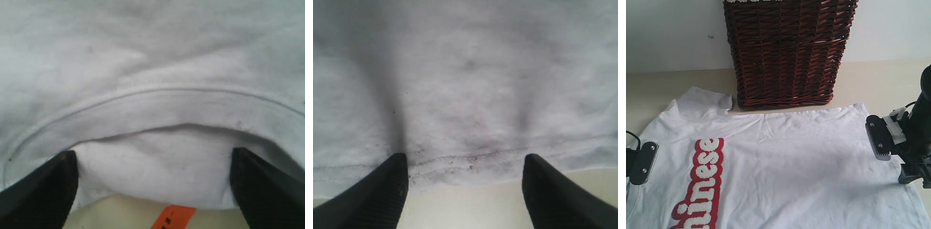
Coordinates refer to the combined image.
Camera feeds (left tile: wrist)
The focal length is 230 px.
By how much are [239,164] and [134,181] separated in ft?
0.17

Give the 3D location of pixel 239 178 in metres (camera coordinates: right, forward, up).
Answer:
(0.041, 0.110, -0.035)

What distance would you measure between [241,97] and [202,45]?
0.03 m

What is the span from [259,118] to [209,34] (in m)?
0.04

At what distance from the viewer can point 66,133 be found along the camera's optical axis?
117 mm

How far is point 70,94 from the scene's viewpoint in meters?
0.11

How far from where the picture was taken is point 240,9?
0.09 m

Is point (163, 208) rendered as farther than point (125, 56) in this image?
Yes

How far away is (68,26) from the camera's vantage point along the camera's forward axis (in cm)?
10.1

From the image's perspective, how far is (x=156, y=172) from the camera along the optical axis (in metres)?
0.12

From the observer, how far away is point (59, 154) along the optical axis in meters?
0.11

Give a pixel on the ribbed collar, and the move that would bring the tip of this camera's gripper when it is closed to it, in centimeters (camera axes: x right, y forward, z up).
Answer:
(157, 107), offset (0.1, -1.4, 3.0)

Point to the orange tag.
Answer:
(173, 217)

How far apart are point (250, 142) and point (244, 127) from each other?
1.3 cm

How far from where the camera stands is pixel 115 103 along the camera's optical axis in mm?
106

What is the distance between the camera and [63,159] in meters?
0.10

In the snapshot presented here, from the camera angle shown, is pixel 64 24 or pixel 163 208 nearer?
pixel 64 24

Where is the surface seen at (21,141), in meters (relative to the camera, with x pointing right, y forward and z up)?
(-0.065, 0.119, -0.019)
